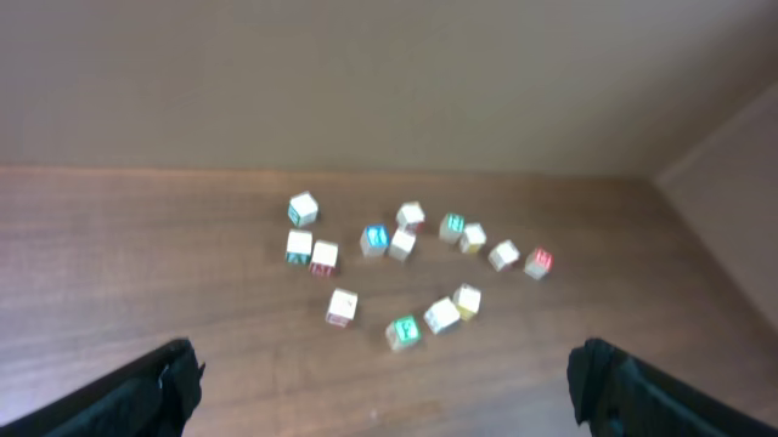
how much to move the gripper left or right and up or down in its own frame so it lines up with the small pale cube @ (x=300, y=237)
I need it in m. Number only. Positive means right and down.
[-0.116, 0.177]
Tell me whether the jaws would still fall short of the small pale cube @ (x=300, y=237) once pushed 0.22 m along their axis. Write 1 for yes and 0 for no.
1
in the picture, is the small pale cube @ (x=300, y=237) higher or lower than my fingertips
higher
